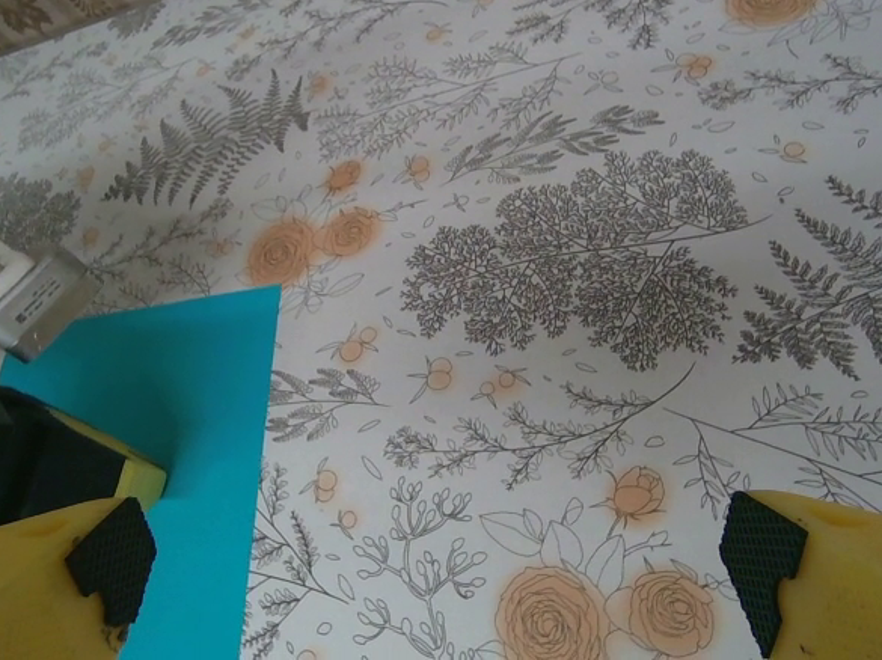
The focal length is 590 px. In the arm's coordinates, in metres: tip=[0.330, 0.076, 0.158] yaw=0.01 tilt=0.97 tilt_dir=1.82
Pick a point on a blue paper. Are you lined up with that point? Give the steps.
Blue paper: pixel (171, 380)
Going straight down, the gripper lands at: (566, 570)
Gap right in the picture ≈ -0.195 m
Gap up in the picture ≈ 0.098 m
Picture right, in the arm's axes = (cos(yaw), sin(yaw)) = (cos(0.01), sin(0.01)) = (1.000, 0.010)
Picture up, in the arm's axes = (-sin(yaw), cos(yaw)) = (-0.010, 1.000)
Move = gap right * picture right + gap up * picture up = -0.195 * (1.000, 0.010) + 0.098 * (-0.010, 1.000) = (-0.196, 0.096) m
Target = tip + move = (0.330, 0.076) + (-0.196, 0.096) = (0.134, 0.172) m
Length of the move = sqrt((-0.196)^2 + 0.096^2) = 0.218 m
Lined up (within 0.02 m)? 0.218 >= 0.02, so no
